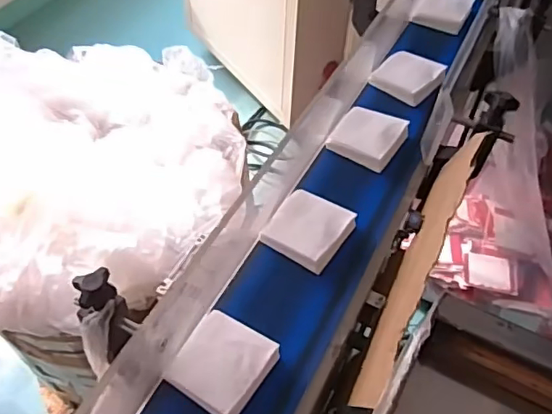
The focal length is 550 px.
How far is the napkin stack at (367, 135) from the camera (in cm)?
83.6
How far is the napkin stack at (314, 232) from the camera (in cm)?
72.4
